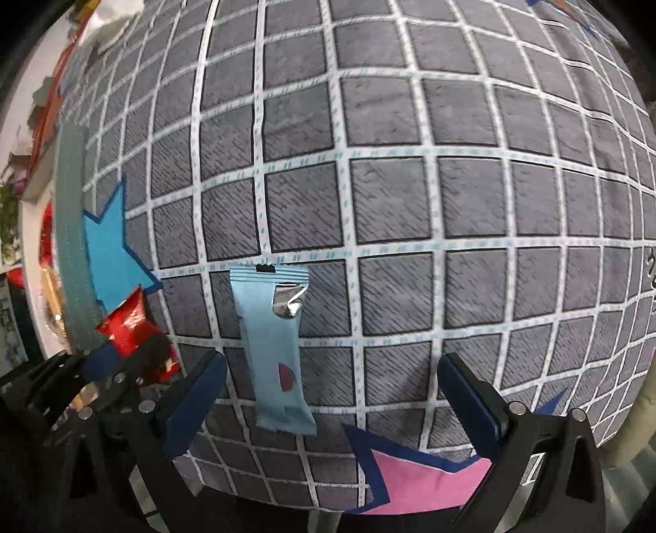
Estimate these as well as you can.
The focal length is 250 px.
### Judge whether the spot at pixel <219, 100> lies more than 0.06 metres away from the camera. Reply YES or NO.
YES

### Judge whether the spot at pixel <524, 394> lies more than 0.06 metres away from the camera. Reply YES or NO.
YES

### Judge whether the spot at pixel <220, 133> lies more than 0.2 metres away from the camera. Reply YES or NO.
NO

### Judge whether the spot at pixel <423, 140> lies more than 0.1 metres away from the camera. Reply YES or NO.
NO

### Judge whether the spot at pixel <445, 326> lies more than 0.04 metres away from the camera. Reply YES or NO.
YES

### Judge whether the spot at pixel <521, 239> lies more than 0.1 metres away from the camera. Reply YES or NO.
NO

